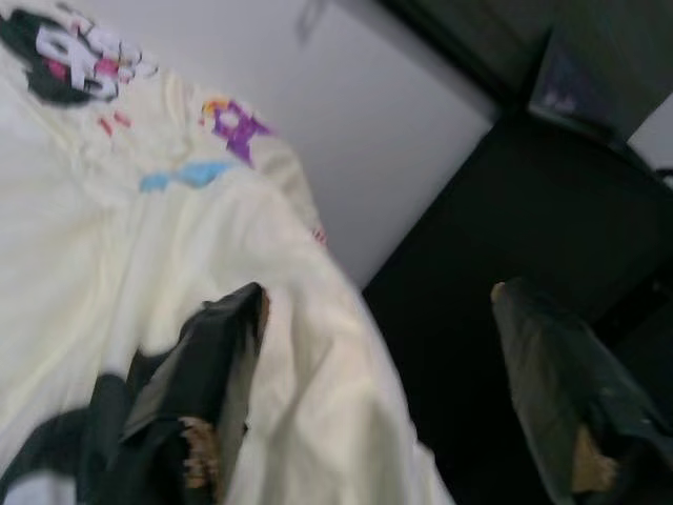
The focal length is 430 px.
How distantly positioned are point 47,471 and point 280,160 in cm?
55.9

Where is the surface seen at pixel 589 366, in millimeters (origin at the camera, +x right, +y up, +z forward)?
(43, -21, 72)

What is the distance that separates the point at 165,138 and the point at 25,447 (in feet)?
1.417

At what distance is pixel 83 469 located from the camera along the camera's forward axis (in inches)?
5.10

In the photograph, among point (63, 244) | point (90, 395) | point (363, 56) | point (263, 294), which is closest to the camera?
point (263, 294)

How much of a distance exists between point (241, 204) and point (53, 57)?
0.356 m

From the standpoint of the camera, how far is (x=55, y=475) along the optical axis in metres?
0.126

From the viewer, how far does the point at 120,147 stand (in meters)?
0.434

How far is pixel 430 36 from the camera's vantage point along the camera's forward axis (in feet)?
2.728

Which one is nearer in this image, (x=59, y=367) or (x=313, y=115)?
(x=59, y=367)

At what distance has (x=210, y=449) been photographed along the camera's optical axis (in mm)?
65

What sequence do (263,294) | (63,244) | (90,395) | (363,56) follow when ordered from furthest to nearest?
(363,56), (63,244), (90,395), (263,294)

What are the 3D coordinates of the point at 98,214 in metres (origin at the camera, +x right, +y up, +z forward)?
(-0.137, 0.018, 0.243)

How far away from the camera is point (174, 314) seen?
0.198 meters

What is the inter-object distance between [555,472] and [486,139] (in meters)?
0.976

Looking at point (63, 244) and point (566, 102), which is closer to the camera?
point (63, 244)

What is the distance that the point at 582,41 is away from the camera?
3.055 ft

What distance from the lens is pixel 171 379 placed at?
71mm

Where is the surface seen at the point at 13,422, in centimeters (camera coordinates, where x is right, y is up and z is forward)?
(-9.9, -5.4, 13.0)

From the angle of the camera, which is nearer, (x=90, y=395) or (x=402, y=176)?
(x=90, y=395)

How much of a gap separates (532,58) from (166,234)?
922 mm

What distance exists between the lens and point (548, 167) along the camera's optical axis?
0.823 m

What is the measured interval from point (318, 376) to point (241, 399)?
4.63 inches
